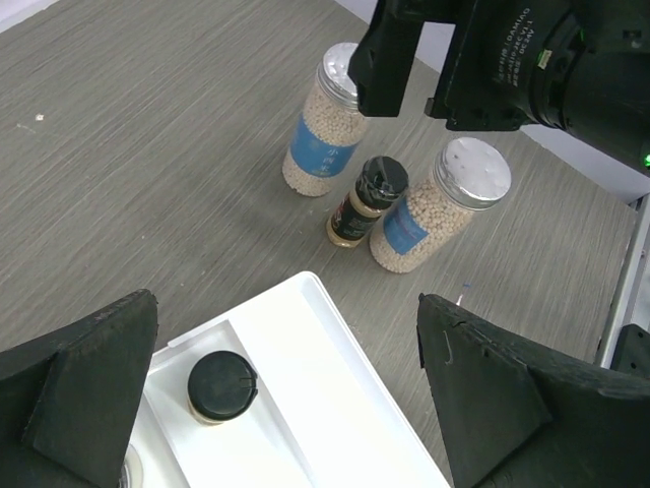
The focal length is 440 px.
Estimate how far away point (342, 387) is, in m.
0.385
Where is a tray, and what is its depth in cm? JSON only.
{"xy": [321, 434], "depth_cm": 36.5}
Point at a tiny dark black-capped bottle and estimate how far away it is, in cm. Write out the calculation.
Location: (378, 190)
Edges: (349, 191), (382, 213)
Span in the image = √((382 − 349)² + (213 − 191)²) = 40 px
Real span ≈ 3.4 cm
Distance = focal length × real span ÷ span in the image = 440 × 3.4 ÷ 40 = 37.4 cm
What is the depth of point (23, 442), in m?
0.075
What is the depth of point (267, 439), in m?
0.354
